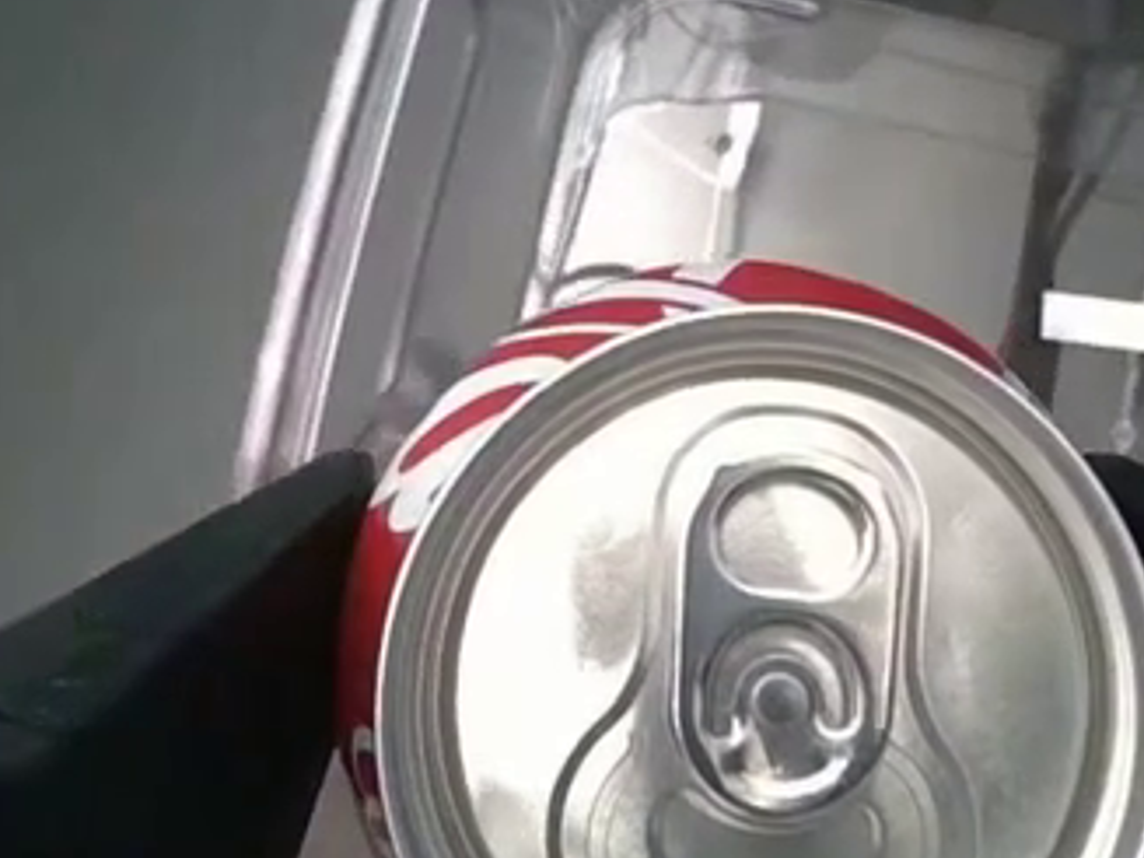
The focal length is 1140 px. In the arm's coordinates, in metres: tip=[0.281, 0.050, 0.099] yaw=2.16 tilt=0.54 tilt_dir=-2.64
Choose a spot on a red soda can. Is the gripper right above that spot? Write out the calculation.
Red soda can: at (760, 628)
Going straight down, the gripper lands at: (748, 503)
Error right in the picture ~ -0.003 m
Error up in the picture ~ -0.009 m
Picture right, in the arm's axes = (cos(yaw), sin(yaw)) = (cos(2.16), sin(2.16)) = (-0.556, 0.831)
Picture up, in the arm's axes = (-sin(yaw), cos(yaw)) = (-0.831, -0.556)
Move = error right * picture right + error up * picture up = -0.003 * (-0.556, 0.831) + (-0.009) * (-0.831, -0.556) = (0.009, 0.003) m
Target = tip + move = (0.281, 0.050) + (0.009, 0.003) = (0.290, 0.053) m
Length of the move = sqrt(0.009**2 + 0.003**2) = 0.009 m
Lined up (within 0.02 m)? 0.009 < 0.02, so yes
